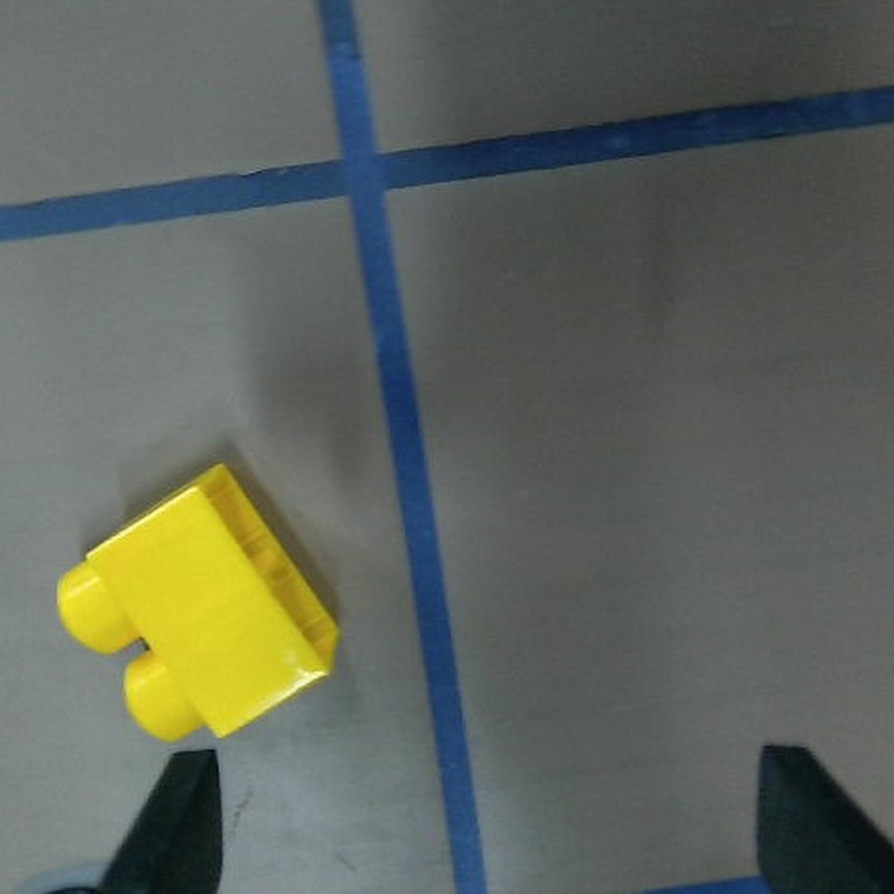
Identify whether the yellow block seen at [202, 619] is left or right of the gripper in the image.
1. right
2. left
2
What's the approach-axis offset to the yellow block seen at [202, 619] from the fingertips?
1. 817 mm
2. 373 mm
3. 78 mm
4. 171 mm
3
